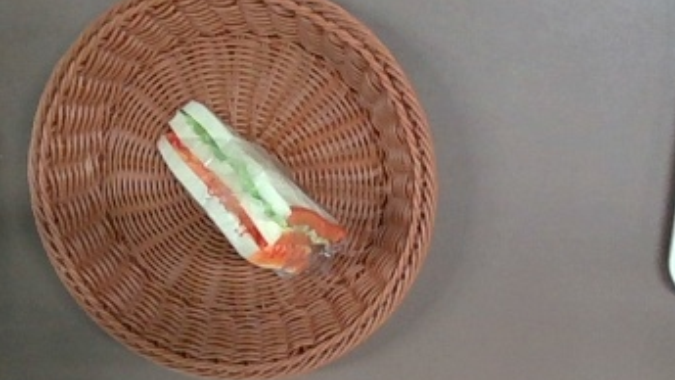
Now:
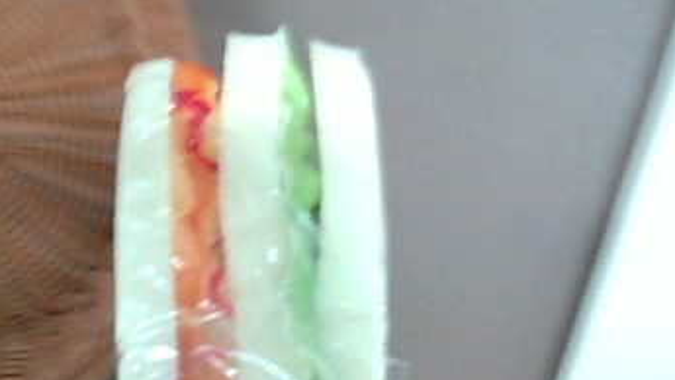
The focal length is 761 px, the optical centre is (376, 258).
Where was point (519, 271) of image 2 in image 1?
[629, 190]
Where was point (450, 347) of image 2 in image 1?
[594, 249]
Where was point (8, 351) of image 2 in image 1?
[320, 312]
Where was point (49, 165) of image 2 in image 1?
[321, 190]
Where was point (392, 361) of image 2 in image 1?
[559, 266]
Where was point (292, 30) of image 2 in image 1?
[458, 71]
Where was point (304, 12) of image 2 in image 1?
[464, 59]
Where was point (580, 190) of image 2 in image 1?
[658, 131]
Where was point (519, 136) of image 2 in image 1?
[613, 105]
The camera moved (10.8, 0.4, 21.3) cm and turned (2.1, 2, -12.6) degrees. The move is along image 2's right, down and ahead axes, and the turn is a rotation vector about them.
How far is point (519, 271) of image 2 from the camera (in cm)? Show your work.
In image 1: (629, 190)
Lens distortion: small
With the camera's turn undone = (629, 190) rotated by (-2.1, -2, 12.6) degrees = (605, 272)
Shift in x = 605 - 519 = 86 px
Pixels from centre = 605 - 376 = 229 px
Depth = (focal length · move right - pixels from centre · move ahead) / shift = (761 · 10.8 - 229 · 21.3) / 86 = (8218.8 - 4877.7) / 86 = 3341.1 / 86 = 38.9 cm
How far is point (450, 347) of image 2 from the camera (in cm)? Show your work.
In image 1: (594, 249)
Lens distortion: small
With the camera's turn undone = (594, 249) rotated by (-2.1, -2, 12.6) degrees = (560, 321)
Shift in x = 560 - 450 = 110 px
Pixels from centre = 560 - 376 = 184 px
Depth = (focal length · move right - pixels from centre · move ahead) / shift = (761 · 10.8 - 184 · 21.3) / 110 = (8218.8 - 3919.2) / 110 = 4299.6 / 110 = 39.1 cm
